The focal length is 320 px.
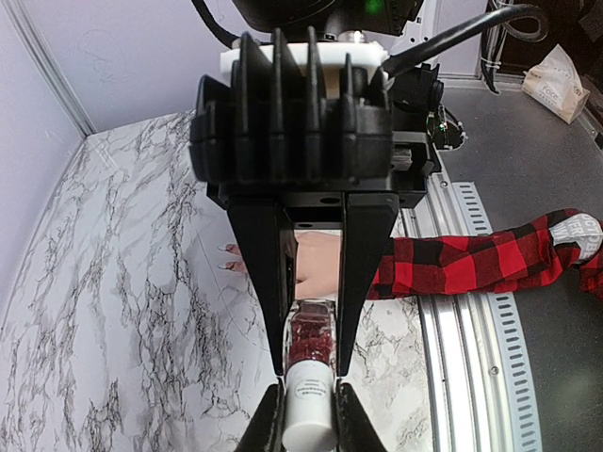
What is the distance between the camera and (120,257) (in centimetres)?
44.1

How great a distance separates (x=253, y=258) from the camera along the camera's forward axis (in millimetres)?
122

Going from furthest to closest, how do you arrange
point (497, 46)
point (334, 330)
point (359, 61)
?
point (497, 46) → point (334, 330) → point (359, 61)

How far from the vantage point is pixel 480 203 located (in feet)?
1.39

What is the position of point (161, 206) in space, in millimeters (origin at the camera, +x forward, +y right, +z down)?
(486, -240, -43)

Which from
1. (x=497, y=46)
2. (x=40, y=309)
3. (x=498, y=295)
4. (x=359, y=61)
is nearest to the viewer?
(x=359, y=61)

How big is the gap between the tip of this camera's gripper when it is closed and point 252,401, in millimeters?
264

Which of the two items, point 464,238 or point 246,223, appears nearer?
point 246,223

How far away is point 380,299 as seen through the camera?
0.36 m

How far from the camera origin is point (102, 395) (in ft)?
1.06

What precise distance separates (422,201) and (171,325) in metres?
0.38

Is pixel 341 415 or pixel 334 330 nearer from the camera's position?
pixel 341 415

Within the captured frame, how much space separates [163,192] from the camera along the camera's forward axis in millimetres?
502

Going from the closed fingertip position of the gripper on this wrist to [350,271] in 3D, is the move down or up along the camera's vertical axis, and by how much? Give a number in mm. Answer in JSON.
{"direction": "up", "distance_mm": 38}

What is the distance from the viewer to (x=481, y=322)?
13.03 inches

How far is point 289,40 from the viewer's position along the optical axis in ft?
0.46

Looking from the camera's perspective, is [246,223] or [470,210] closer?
[246,223]

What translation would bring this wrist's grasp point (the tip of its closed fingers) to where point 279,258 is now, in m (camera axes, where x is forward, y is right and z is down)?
(0.029, -0.012, -0.043)

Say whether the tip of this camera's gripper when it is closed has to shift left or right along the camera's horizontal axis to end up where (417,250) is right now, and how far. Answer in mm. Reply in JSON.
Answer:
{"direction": "right", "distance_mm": 122}

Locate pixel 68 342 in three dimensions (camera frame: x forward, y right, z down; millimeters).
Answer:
(368, -361, 166)

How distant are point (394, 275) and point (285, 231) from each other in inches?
8.96

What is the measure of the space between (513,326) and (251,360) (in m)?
0.32

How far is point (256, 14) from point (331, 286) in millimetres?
292

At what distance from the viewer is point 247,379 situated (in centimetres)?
32.9

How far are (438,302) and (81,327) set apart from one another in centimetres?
49.9

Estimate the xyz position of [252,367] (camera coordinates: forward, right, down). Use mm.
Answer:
(335, -63, 153)

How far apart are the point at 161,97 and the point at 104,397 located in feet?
2.11
